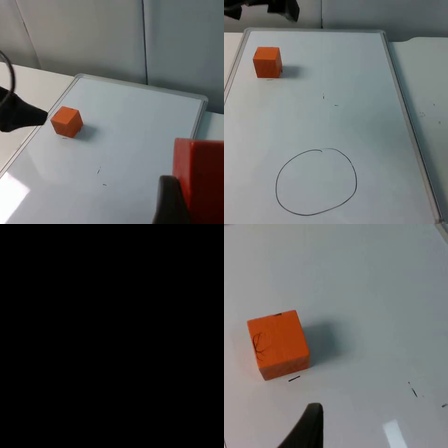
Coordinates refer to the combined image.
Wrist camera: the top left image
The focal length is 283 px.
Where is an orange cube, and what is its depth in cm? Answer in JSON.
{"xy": [67, 121], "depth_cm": 66.0}
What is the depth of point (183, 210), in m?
0.087
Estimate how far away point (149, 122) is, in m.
0.711
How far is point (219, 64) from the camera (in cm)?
69.2
